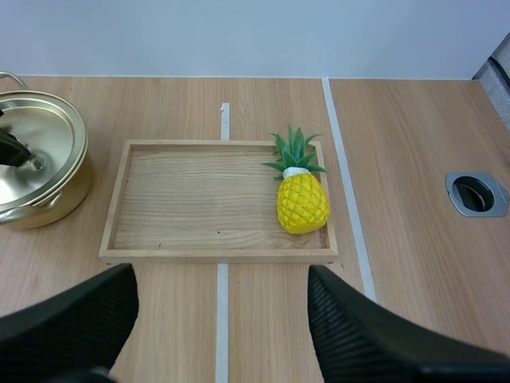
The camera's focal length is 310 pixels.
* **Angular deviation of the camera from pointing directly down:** 29°
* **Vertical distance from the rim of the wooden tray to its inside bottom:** 0.016 meters
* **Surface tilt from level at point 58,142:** 8°
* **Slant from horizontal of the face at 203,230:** 1°
